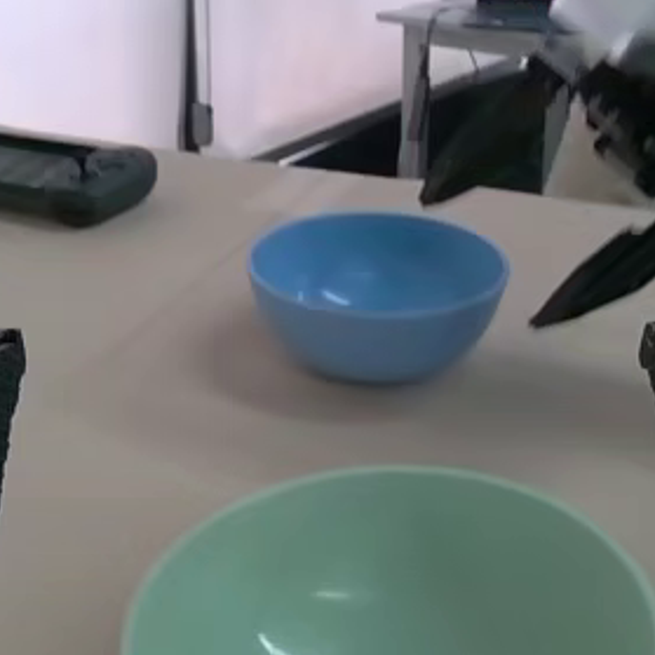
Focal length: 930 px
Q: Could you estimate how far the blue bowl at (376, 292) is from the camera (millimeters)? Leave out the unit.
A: 523
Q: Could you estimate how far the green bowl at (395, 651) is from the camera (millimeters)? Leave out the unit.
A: 292
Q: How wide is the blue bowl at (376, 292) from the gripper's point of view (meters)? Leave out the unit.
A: 0.115
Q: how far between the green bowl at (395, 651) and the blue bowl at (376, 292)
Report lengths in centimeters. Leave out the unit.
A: 25.6
